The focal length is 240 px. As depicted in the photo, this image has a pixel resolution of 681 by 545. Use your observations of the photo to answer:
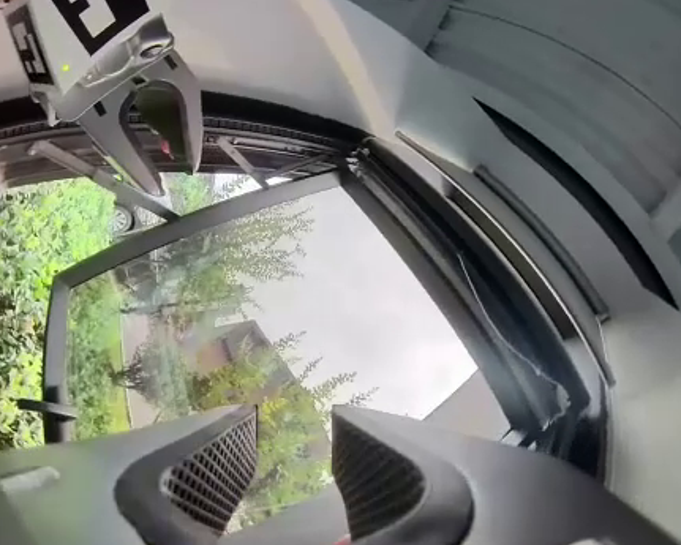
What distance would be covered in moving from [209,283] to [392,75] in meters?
0.604

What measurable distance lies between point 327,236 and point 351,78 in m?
0.341

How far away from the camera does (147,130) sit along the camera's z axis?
0.927 ft

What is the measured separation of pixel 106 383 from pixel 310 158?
62.2 cm

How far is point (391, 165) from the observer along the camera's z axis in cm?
52.4

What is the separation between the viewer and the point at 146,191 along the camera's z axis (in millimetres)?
160

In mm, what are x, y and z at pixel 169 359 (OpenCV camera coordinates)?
(-280, 145, 318)

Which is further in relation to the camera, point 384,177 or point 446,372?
point 384,177

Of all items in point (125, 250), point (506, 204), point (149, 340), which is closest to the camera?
point (149, 340)

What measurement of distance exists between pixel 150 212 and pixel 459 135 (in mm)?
929

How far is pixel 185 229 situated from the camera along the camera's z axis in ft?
1.519

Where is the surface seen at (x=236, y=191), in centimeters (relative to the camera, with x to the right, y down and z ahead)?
(-23.1, -18.8, 49.8)

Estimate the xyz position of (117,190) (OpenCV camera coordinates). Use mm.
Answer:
(-413, -168, 325)

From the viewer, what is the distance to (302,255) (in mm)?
479

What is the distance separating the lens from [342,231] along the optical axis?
52.0cm

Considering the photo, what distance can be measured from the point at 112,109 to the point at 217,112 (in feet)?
0.942

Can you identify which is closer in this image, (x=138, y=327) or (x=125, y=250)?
(x=138, y=327)

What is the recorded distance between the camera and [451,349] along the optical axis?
0.397 metres

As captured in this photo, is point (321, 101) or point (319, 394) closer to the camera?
point (319, 394)

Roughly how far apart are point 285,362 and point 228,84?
0.490 m

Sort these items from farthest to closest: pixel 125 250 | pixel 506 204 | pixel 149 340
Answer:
pixel 506 204 → pixel 125 250 → pixel 149 340

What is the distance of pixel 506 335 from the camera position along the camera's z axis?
0.357 metres

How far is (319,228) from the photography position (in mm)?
520
